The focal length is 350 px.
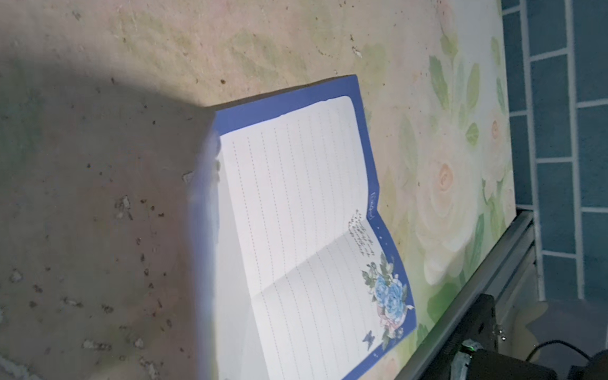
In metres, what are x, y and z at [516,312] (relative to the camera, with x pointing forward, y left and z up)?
(0.524, -0.253, -0.144)

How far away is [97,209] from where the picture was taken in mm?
112

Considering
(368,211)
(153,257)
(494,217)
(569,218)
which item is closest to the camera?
(153,257)

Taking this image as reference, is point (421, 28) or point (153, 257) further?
point (421, 28)

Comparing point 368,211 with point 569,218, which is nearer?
point 368,211

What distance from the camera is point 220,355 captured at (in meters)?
0.157

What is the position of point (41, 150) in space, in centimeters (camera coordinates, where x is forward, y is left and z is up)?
(9.8, 8.5, 1.2)

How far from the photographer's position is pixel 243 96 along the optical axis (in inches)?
6.63

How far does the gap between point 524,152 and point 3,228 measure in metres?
0.630

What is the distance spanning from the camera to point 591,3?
0.506 meters

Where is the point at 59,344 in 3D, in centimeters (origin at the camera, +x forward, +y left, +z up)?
(10.2, 8.2, -4.9)

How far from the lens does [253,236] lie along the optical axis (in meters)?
0.174

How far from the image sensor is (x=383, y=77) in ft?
0.903

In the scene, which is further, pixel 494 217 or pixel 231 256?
pixel 494 217

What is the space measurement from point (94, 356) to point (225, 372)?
0.065 m

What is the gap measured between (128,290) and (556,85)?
58.3cm

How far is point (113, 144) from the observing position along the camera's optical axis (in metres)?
0.117

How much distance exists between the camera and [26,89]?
9.4 cm

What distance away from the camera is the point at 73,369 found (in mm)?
106

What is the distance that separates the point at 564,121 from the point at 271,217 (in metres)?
0.504

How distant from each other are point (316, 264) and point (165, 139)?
4.64 inches

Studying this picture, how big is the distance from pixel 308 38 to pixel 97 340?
0.581ft

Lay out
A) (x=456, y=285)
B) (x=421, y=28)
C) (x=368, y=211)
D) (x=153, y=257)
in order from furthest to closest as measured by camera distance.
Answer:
1. (x=456, y=285)
2. (x=421, y=28)
3. (x=368, y=211)
4. (x=153, y=257)
